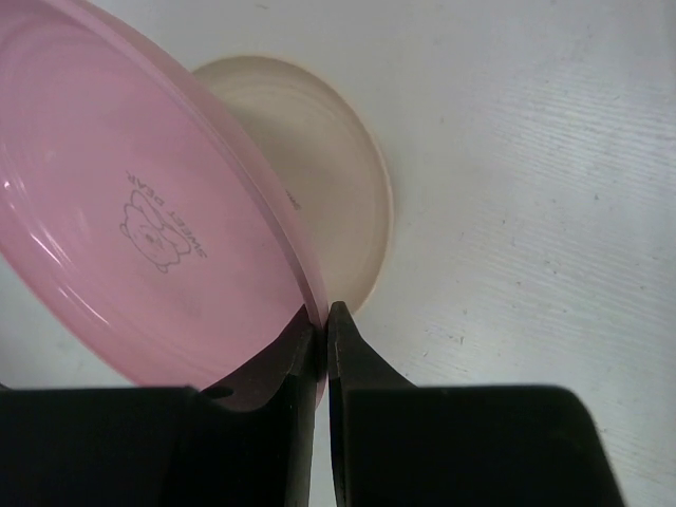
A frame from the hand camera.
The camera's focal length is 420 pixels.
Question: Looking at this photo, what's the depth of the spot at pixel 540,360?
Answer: 25.3 centimeters

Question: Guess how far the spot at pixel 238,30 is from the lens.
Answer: 27.2 centimeters

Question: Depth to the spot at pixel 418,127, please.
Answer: 24.7 centimeters

